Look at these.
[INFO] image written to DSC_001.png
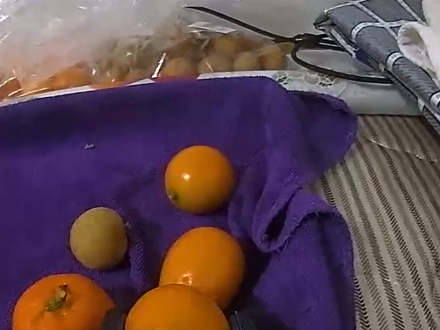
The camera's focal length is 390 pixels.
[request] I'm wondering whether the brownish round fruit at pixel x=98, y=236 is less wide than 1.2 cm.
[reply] Nope.
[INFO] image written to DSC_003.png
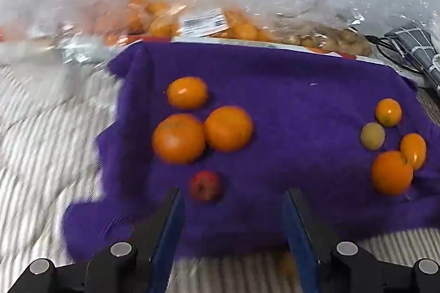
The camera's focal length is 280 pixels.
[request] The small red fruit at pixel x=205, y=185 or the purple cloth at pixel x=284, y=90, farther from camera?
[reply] purple cloth
